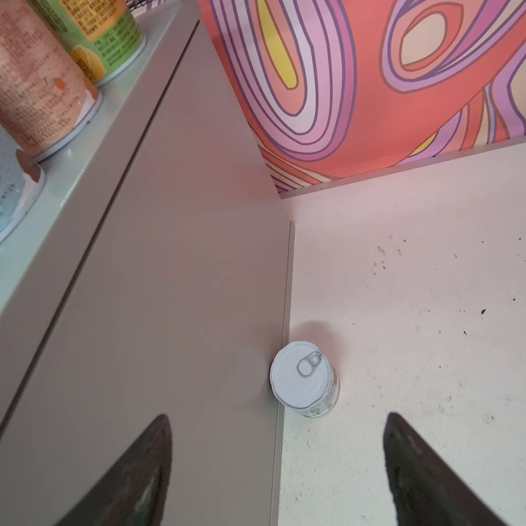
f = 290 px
Along where the gripper points, the separation between its tips and the green can is 19.0 cm.
Aligning the TCP with the green can requires a shift to the left.
To face the green can head-on, the arm should shift in its camera frame up.
